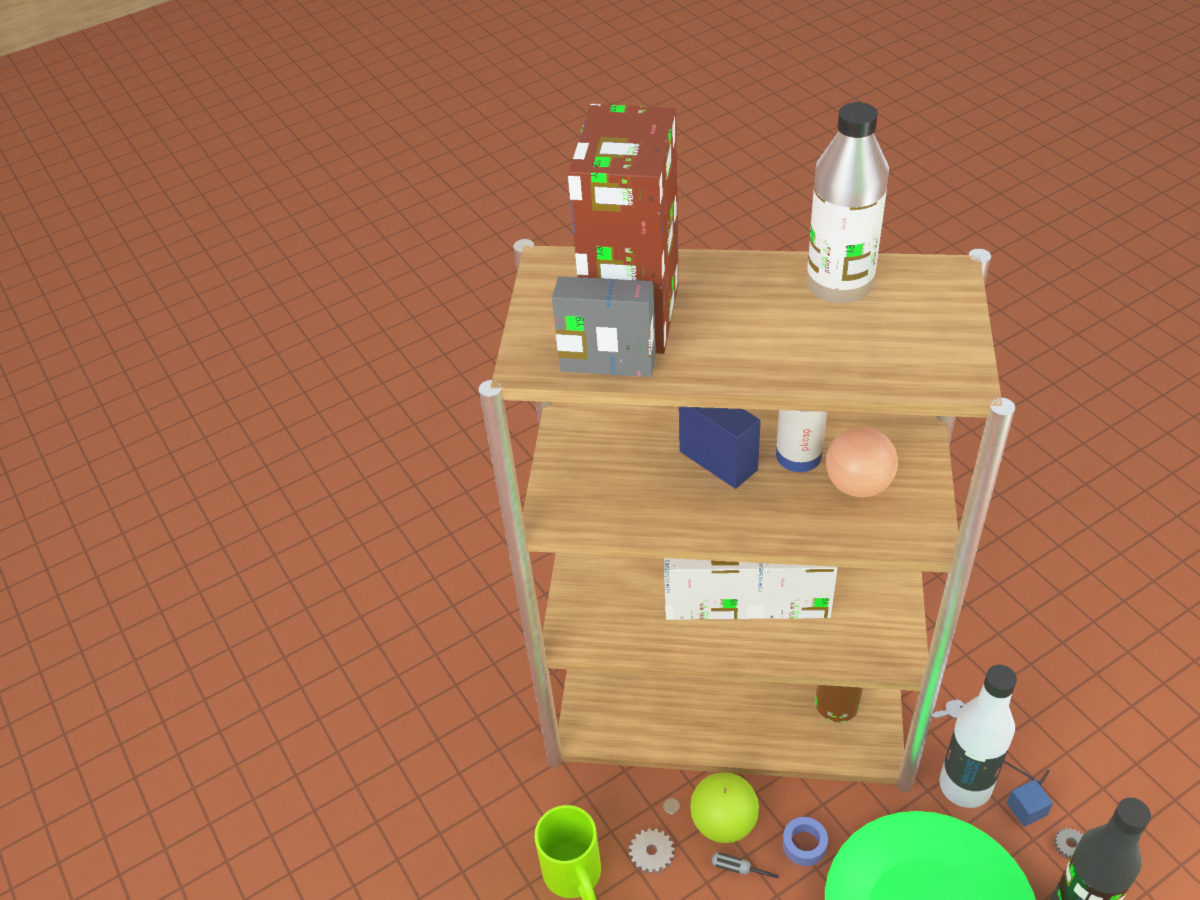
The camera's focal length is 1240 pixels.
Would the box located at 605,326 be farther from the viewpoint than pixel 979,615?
No
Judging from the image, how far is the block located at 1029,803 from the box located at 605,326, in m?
Around 0.79 meters
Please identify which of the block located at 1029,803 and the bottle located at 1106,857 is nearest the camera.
The bottle
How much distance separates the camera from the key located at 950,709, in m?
Around 1.51 meters
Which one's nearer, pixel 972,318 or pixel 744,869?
Pixel 972,318
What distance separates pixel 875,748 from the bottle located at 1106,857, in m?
Around 0.31 meters
